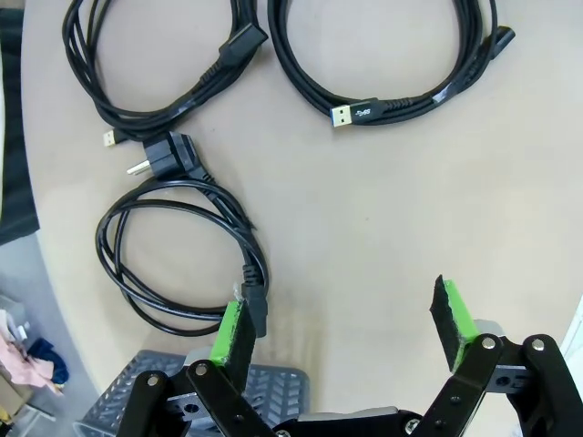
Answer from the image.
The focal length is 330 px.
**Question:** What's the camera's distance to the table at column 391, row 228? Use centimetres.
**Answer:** 25.4 cm

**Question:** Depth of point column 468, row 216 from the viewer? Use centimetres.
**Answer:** 24.3 cm

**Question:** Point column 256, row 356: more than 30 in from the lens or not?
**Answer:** no

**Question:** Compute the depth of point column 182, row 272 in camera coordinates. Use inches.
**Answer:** 11.3 in

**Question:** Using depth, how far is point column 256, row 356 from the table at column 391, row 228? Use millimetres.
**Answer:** 183 mm

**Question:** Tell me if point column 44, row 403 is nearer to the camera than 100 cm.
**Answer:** no

